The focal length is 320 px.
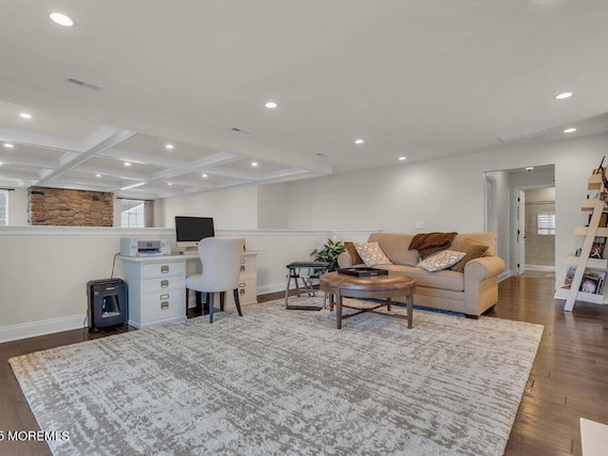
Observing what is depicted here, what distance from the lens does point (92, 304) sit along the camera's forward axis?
338 cm

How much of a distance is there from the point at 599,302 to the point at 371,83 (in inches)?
163

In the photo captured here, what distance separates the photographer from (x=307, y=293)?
5.23 m

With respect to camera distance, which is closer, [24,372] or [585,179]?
[24,372]

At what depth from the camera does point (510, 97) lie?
3.33 metres

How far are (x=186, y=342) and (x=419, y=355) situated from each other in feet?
6.75

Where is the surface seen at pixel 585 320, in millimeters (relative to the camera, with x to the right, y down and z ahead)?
(3225, 1066, 3685)

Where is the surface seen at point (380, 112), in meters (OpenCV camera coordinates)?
(0.91, -1.36, 3.79)

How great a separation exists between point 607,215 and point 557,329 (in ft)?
6.30

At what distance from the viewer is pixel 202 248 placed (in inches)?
141

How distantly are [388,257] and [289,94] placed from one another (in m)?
2.84

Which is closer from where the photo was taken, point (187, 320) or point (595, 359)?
point (595, 359)

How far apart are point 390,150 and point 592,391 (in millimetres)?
4152

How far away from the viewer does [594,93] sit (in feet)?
10.6

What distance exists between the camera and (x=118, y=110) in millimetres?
3604

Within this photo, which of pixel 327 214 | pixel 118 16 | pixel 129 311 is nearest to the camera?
pixel 118 16

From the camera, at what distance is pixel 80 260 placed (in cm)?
355

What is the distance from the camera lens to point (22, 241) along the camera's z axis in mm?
3194

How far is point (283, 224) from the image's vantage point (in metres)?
8.75

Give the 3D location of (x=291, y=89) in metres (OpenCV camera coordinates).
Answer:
(-0.12, -1.36, 3.16)

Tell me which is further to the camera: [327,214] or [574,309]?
[327,214]

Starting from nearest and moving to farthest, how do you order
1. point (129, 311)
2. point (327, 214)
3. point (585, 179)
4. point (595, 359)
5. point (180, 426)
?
point (180, 426)
point (595, 359)
point (129, 311)
point (585, 179)
point (327, 214)

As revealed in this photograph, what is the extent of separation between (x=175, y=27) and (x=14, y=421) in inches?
101
